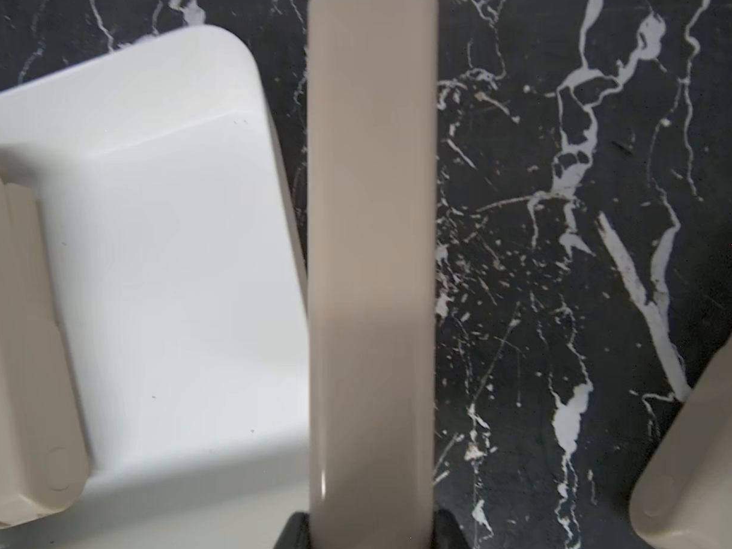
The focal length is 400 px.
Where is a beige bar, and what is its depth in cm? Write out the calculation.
Position in the image: (370, 24)
Edges: (309, 321), (433, 321)
Apparent span = 433 - 309 = 124 px
Actual span ≈ 2.4 cm
Depth = focal length × actual span / apparent span = 400 × 2.4 / 124 = 7.7 cm
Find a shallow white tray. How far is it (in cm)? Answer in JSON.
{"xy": [137, 139], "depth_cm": 20.2}
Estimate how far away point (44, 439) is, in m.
0.166
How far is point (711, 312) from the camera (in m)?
0.168
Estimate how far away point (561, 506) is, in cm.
16.6
